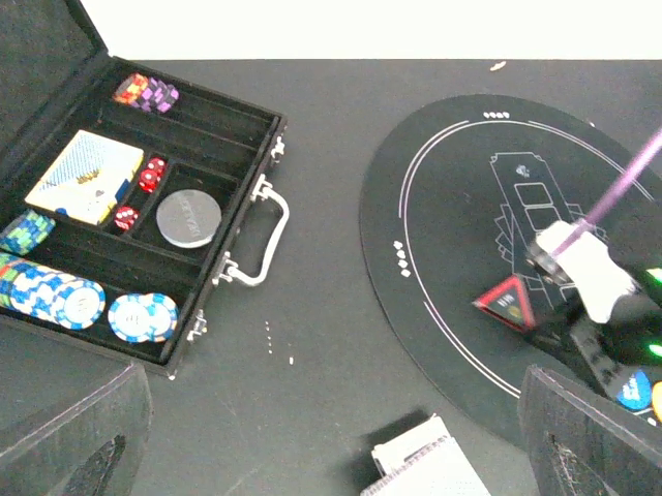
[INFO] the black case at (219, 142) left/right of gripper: left
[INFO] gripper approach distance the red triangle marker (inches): 11.6
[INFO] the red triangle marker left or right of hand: right
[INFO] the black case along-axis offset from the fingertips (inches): 14.4
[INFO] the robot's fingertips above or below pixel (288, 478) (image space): above
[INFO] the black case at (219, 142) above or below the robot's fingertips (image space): above
